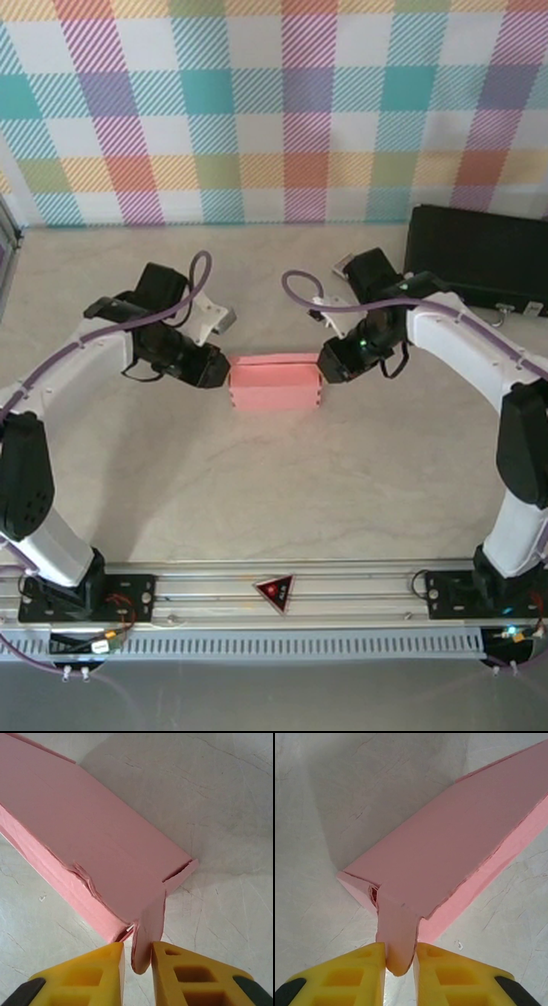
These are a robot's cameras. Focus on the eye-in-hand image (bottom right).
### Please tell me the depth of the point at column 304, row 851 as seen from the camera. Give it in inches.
7.1 in

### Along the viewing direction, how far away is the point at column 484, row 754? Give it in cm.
25.5 cm

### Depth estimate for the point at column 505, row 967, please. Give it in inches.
10.4 in

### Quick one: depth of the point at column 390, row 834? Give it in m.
0.201 m

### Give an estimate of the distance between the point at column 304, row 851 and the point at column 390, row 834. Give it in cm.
7.4 cm

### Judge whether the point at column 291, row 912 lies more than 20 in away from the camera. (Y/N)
N

